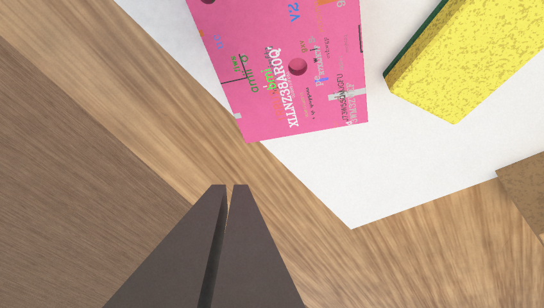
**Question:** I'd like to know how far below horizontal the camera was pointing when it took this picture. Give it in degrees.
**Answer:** 48

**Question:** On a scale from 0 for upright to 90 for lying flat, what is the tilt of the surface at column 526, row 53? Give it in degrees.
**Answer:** 90

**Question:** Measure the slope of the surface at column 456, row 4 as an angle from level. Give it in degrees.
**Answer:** 90

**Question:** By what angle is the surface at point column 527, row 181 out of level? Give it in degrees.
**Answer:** 90

